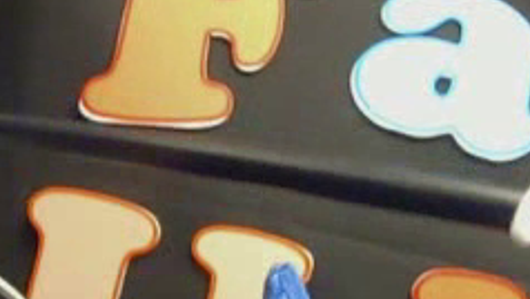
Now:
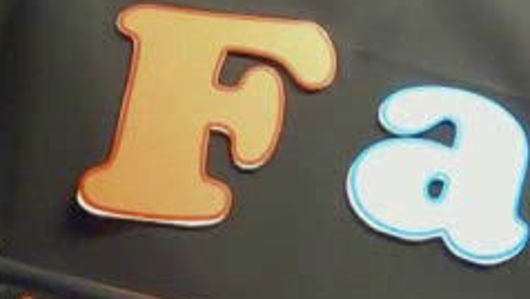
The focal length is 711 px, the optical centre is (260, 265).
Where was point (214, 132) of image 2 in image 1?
[215, 38]
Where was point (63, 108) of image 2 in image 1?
[67, 29]
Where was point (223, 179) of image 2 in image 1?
[225, 82]
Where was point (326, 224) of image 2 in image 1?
[331, 122]
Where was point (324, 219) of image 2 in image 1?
[328, 118]
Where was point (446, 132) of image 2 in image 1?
[451, 31]
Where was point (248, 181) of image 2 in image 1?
[249, 83]
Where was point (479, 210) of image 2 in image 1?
[489, 107]
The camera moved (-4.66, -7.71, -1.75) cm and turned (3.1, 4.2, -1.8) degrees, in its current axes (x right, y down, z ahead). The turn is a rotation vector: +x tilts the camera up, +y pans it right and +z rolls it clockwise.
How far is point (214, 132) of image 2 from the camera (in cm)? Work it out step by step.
Match in image 1: (215, 38)
Lens distortion: too large to triangulate
Depth by eye ≈ 79.4 cm
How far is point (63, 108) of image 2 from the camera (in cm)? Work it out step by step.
Match in image 1: (67, 29)
Lens distortion: too large to triangulate
Depth by eye ≈ 79.5 cm
